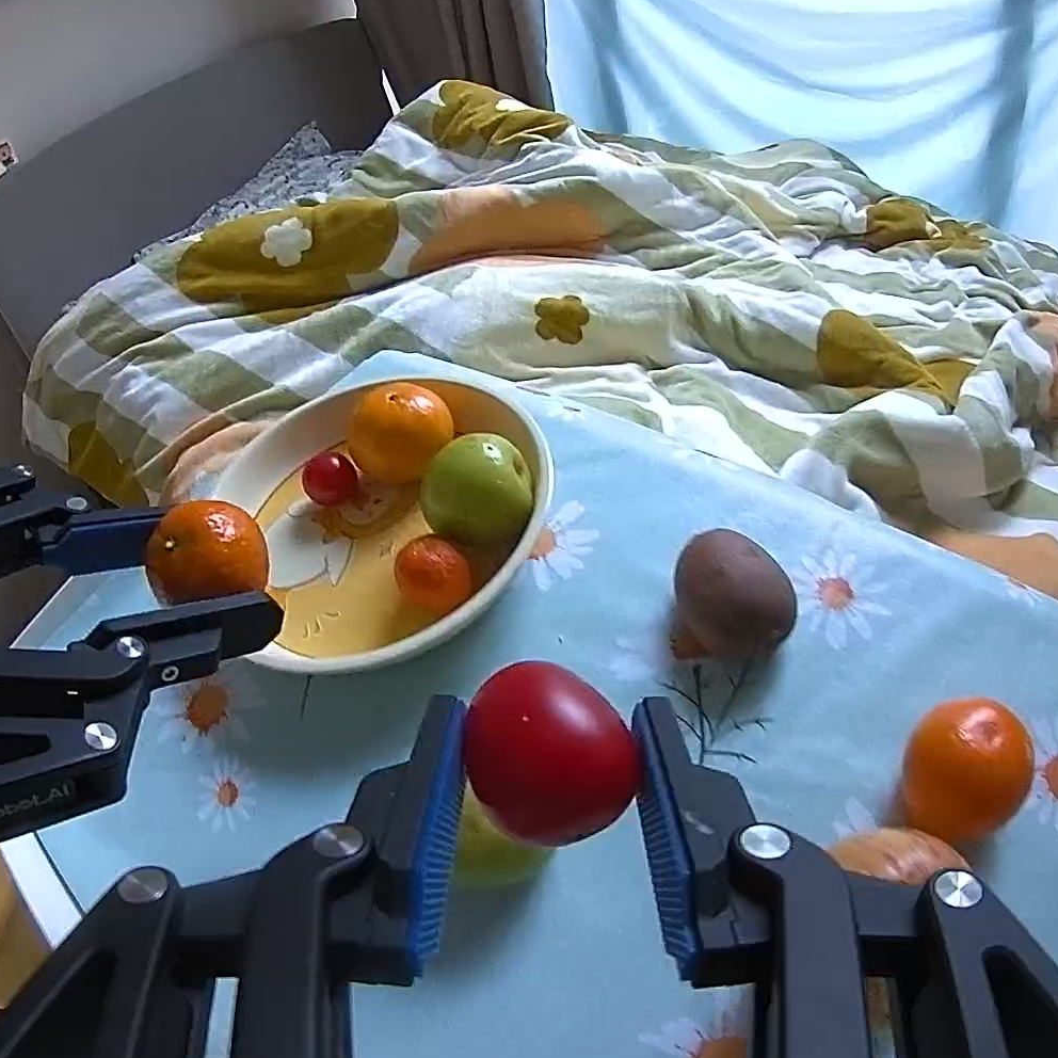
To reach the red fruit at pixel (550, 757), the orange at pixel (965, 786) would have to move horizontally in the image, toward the left.
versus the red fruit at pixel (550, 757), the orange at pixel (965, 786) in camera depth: farther
